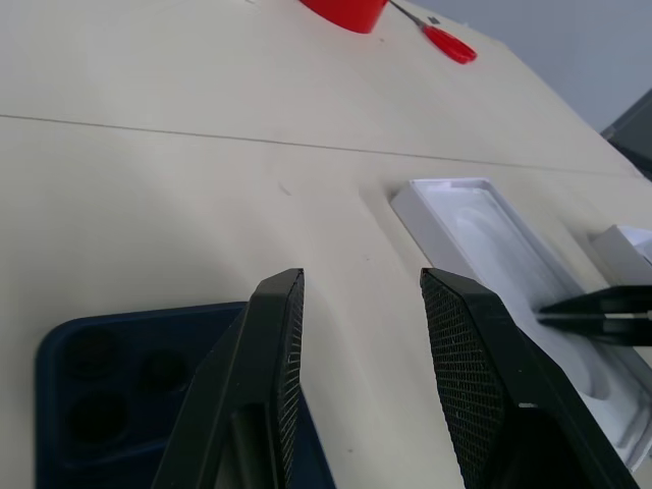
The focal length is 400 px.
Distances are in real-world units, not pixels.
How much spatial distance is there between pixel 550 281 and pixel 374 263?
0.143 meters

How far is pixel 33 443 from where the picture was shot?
0.099m

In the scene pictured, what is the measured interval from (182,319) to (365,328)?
0.261ft

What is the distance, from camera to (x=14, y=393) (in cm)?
10.4

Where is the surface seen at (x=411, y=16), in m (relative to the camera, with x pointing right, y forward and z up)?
(0.118, 0.565, 0.327)

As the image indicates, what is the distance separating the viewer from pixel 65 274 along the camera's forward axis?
0.130 m

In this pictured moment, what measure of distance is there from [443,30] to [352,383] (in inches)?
24.46

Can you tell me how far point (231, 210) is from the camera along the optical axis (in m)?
0.183

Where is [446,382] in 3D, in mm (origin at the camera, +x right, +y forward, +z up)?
(25, 85, -29)

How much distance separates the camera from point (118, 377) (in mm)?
109

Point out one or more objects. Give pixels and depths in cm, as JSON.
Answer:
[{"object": "white box", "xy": [427, 210], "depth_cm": 22.7}]

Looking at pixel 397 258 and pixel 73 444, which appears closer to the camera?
pixel 73 444

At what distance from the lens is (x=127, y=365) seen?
0.112 metres

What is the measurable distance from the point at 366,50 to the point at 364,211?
0.247 m

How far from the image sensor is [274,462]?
0.063m

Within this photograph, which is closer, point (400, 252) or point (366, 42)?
point (400, 252)

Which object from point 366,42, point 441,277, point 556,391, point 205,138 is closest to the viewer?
point 556,391

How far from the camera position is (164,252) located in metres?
0.153
